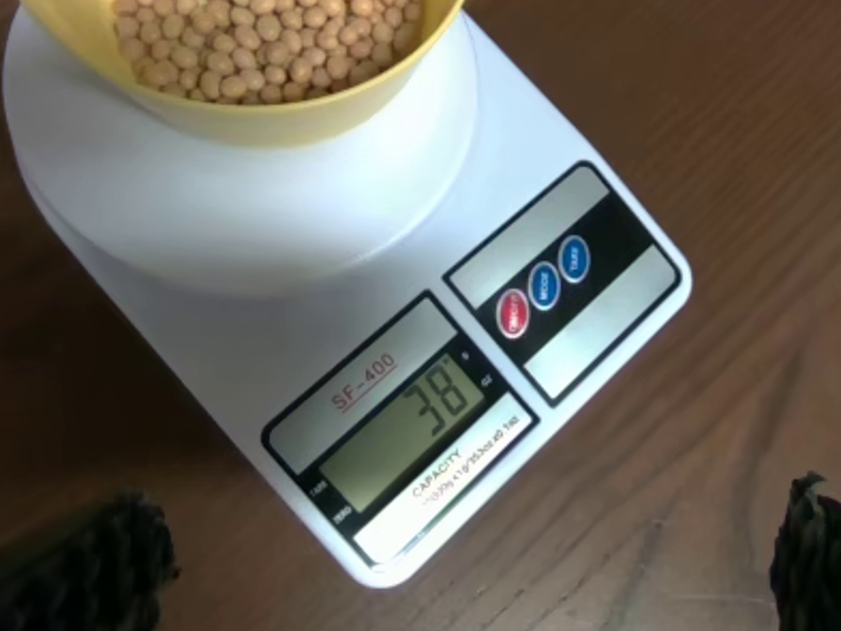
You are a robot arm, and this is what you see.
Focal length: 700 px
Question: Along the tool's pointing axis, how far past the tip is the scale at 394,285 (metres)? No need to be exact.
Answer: ~0.12 metres.

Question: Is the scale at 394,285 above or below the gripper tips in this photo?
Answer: Above.

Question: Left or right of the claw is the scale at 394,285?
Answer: Left.

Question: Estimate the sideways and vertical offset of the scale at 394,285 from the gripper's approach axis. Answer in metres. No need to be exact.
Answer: 0.03 metres to the left, then 0.02 metres down.

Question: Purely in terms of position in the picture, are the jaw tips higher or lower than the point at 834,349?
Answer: Lower.

